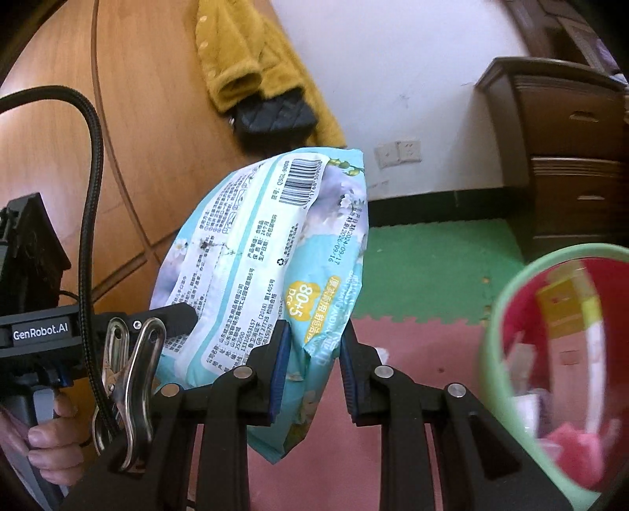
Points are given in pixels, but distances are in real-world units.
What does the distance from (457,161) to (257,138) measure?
68.4 cm

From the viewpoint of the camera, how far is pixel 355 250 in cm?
12.2

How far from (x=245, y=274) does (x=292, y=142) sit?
23.33 inches

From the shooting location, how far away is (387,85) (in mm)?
677

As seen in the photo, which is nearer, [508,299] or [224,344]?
[224,344]

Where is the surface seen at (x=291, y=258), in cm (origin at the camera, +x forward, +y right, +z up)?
(12.5, -1.2, 0.2)

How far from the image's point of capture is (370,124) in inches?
31.33

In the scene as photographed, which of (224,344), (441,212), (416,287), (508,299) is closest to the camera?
(224,344)

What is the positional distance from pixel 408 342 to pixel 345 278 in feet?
1.270

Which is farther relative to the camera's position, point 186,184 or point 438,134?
point 438,134

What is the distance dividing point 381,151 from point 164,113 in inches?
29.72

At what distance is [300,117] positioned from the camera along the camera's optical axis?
531mm

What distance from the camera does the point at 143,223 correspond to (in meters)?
0.354

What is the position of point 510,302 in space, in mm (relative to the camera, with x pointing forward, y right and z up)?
(142, 153, -30)

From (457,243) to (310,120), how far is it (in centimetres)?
57.5

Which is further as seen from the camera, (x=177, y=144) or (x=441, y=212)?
(x=441, y=212)

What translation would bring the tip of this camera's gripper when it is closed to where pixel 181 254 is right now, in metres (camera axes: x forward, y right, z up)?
(0.013, -0.089, 0.042)

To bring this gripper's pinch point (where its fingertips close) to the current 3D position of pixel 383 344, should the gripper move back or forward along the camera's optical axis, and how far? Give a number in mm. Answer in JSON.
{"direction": "forward", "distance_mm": 326}

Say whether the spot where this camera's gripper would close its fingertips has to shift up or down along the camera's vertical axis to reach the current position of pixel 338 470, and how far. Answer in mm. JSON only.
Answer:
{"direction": "down", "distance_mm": 264}

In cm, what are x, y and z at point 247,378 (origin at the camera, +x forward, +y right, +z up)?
(7.5, -2.3, -4.0)

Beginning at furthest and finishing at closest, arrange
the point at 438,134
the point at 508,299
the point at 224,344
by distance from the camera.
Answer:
the point at 438,134, the point at 508,299, the point at 224,344

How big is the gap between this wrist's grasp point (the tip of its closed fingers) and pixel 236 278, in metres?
0.053

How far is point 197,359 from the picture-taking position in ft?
0.372

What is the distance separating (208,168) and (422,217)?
79.1cm

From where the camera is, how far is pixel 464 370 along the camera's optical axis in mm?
325

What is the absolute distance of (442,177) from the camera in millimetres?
771

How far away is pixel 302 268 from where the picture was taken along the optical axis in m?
0.120
